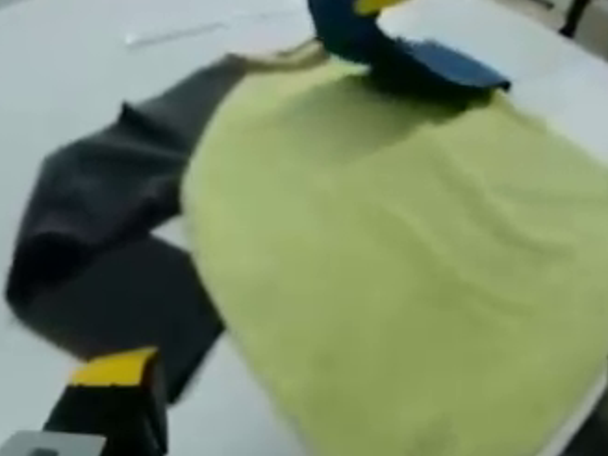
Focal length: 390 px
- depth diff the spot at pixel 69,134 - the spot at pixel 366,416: 139 millimetres
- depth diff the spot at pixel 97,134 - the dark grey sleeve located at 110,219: 58 millimetres
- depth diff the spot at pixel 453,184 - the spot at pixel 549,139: -49 millimetres
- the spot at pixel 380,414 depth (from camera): 171 millimetres
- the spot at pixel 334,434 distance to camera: 165 millimetres
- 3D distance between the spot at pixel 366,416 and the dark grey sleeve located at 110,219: 195 millimetres
